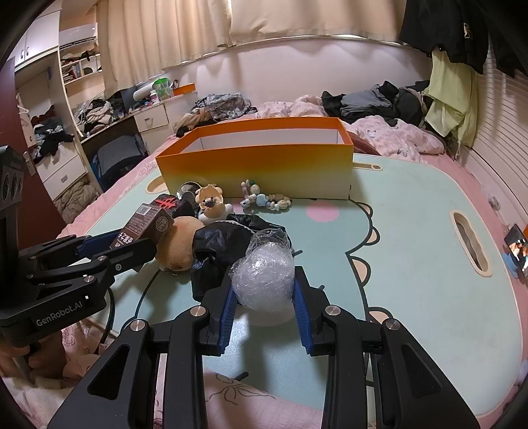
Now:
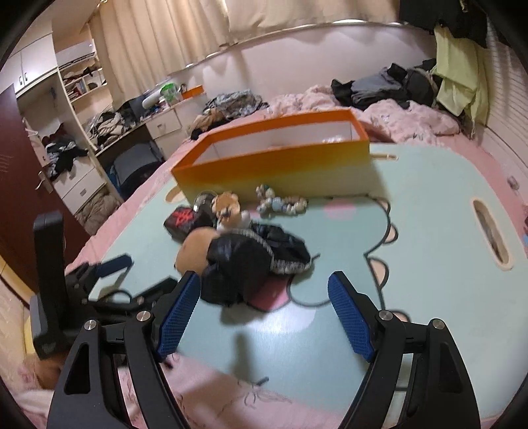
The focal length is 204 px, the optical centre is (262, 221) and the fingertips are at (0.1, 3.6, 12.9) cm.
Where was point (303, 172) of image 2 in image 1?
[288, 171]
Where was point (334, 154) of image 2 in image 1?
[320, 157]
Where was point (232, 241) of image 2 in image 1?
[221, 230]
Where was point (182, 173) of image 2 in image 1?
[168, 161]
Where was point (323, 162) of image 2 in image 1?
[309, 164]
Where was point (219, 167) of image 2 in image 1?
[205, 158]
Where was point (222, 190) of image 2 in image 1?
[206, 182]
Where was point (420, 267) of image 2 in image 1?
[401, 269]
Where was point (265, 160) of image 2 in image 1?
[251, 156]
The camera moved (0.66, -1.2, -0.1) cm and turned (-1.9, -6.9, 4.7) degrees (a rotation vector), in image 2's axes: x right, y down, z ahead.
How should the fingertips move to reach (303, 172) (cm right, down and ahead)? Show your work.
Same point in image 1: (288, 171)
Lens distortion: small
Without the rotation = (288, 171) rotated by (1.9, 6.9, -4.7) degrees = (309, 160)
Parallax in y = 160 - 172 = -12 px
Pixels from centre = 160 - 221 = -61 px
Depth = (focal length * move down - pixels from centre * move ahead) / parallax = (204 * (-1.2) - (-61) * (-0.1)) / (-12) = (-244.8 - 6.1) / (-12) = -250.9 / (-12) = 20.9 cm
Right of the camera: about 4.3 cm
Down from the camera: about -5.2 cm
Offset = (right, down, depth) - fingertips = (4.3, -5.2, 20.9) - (0.1, 3.6, 12.9) = (4.2, -8.8, 8.0) cm
Is that point where the fingertips would close? no
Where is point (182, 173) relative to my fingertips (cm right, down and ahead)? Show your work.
Same point in image 1: (168, 161)
Lens distortion: too large to triangulate
Depth by eye: about 23.9 cm
Right of the camera: about -10.1 cm
Down from the camera: about -6.1 cm
Offset = (right, down, depth) - fingertips = (-10.1, -6.1, 23.9) - (0.1, 3.6, 12.9) = (-10.2, -9.7, 11.0) cm
Is that point where the fingertips would close? no
